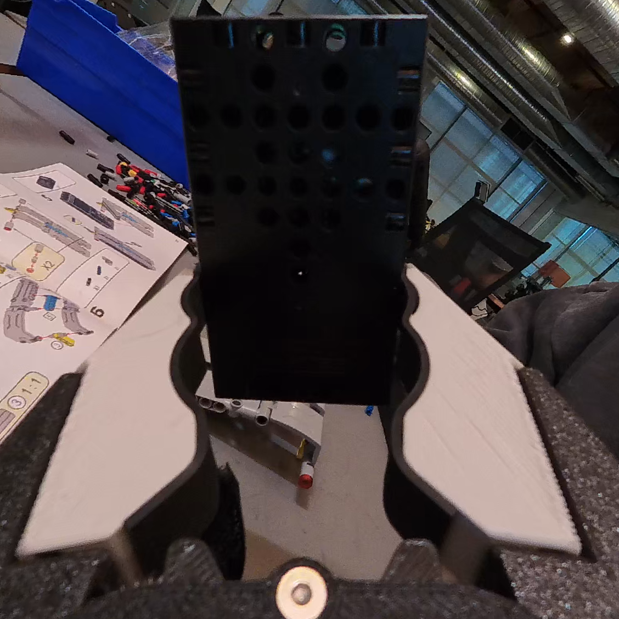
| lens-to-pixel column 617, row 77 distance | 3582 millimeters |
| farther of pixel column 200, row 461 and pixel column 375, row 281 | pixel column 375, row 281 |
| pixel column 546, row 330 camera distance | 403 millimeters |
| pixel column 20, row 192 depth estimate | 299 millimeters |
